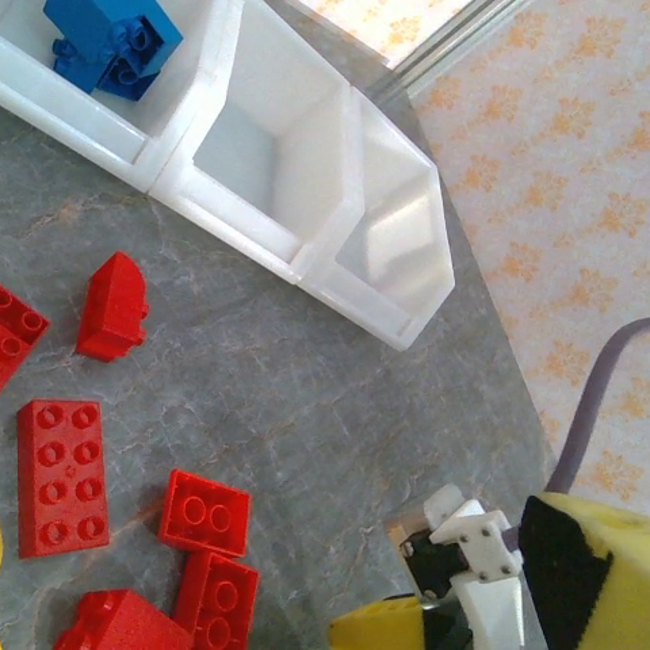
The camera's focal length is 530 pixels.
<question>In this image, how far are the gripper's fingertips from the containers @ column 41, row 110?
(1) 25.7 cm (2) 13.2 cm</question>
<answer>1</answer>
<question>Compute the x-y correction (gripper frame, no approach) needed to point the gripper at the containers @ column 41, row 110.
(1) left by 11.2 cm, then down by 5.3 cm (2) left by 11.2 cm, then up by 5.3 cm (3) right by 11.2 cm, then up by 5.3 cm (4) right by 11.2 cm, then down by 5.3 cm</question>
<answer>2</answer>
